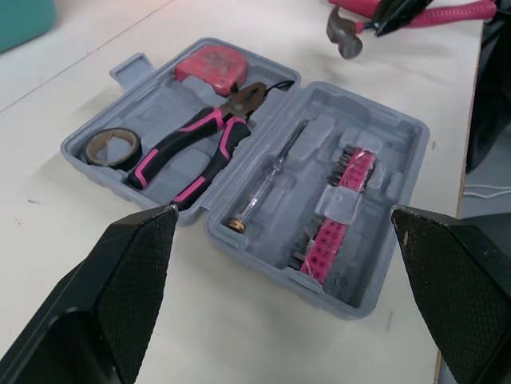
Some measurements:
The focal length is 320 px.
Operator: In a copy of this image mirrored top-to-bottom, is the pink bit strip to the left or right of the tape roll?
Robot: right
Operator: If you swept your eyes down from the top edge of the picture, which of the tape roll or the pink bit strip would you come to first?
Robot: the tape roll
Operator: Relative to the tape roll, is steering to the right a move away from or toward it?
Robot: away from
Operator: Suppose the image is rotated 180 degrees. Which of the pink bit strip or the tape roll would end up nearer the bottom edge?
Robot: the tape roll
